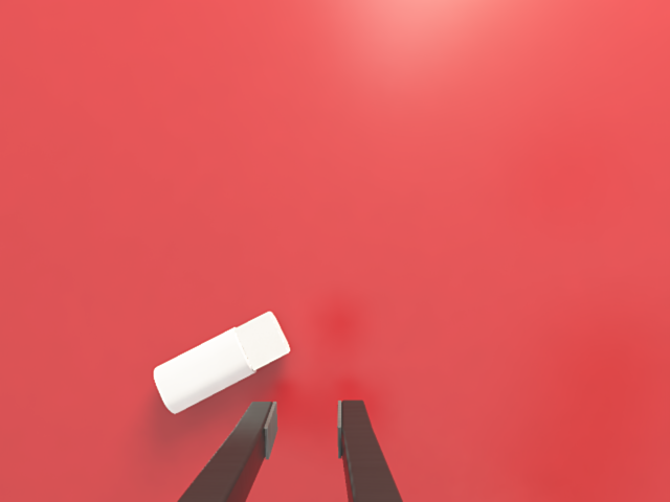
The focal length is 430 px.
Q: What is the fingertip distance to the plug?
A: 4.7cm
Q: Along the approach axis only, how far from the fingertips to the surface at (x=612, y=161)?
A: 6.2cm
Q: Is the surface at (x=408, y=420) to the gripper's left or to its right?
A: right
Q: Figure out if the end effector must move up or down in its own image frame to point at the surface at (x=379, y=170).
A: up
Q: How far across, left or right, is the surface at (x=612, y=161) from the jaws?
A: 15.1cm to the right
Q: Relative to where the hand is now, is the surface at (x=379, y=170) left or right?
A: right
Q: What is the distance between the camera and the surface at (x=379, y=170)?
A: 22.0cm
